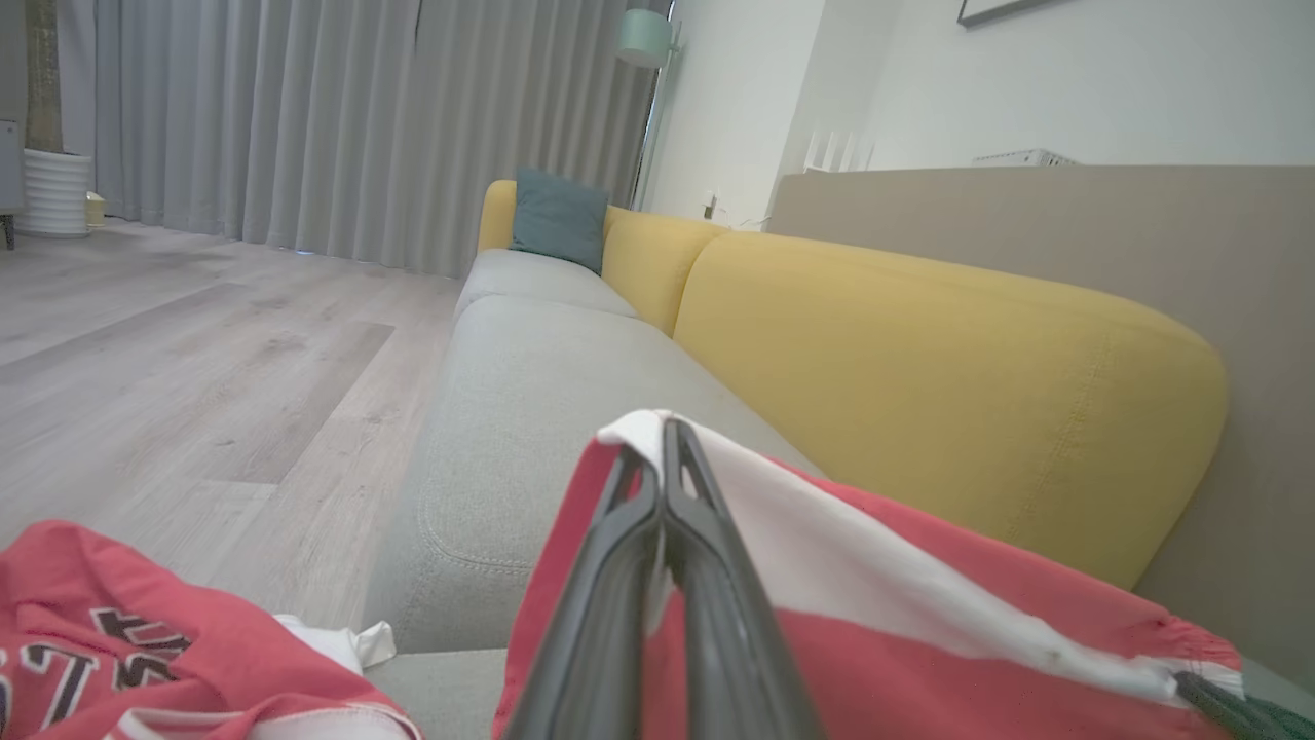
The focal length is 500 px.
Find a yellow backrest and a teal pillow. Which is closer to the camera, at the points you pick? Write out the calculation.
Yellow backrest: at (988, 394), depth ~ 57.4 cm
Teal pillow: at (559, 207), depth ~ 248.8 cm
Compare the depths: 57.4 < 248.8
Answer: yellow backrest
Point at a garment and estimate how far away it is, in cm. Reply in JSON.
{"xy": [144, 656], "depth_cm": 19.2}
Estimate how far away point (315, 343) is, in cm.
167.1
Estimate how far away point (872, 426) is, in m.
0.726
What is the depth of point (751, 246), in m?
1.245
